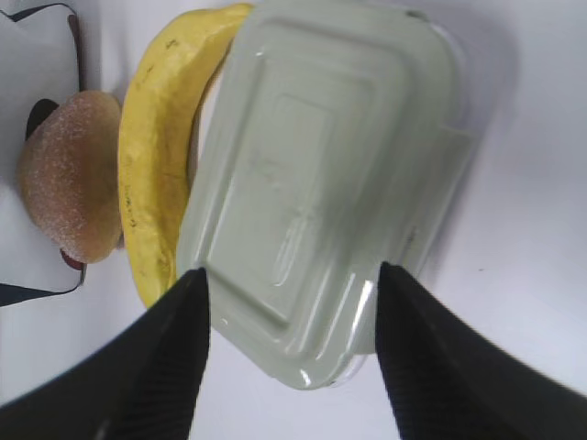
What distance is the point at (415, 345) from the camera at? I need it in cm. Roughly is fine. 9 centimeters
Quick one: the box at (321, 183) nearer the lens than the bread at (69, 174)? yep
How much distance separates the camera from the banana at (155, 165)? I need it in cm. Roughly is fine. 27 centimeters
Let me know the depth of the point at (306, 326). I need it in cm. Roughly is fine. 17 centimeters
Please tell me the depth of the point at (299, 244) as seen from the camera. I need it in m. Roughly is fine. 0.17 meters
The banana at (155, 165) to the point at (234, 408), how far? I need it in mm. 156 millimeters
